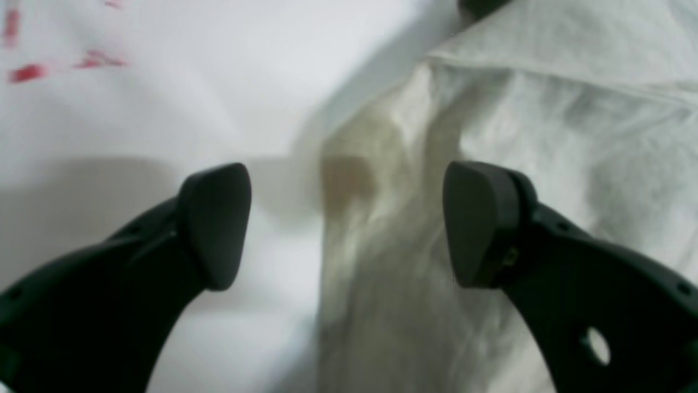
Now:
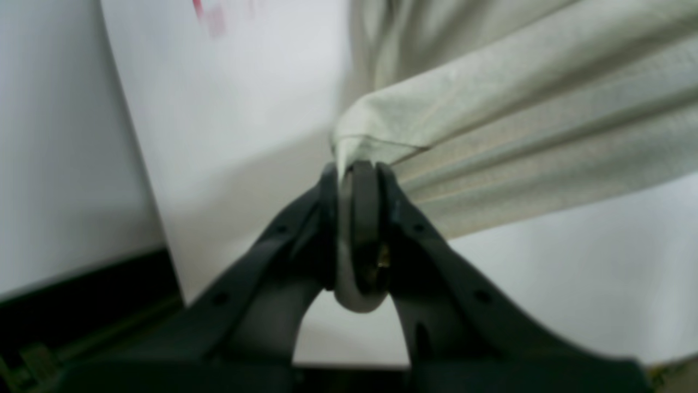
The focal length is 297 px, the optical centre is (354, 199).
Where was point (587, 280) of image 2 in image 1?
out of view
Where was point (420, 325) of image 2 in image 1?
on the gripper
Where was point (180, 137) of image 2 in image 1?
out of view
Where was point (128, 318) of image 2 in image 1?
out of view
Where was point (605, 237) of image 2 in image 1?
out of view
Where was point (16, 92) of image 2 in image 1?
out of view
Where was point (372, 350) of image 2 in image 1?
out of view
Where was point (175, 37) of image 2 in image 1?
out of view
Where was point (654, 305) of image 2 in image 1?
out of view
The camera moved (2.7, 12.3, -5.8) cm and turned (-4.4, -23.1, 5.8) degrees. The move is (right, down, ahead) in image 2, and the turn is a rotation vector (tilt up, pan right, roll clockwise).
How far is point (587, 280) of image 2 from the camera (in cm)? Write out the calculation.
Same point in image 1: out of view, so can't triangulate
Depth by eye: about 21.0 cm
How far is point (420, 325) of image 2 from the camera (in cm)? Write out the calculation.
Same point in image 1: it moves with the camera, so can't triangulate
Depth by eye: about 8.1 cm
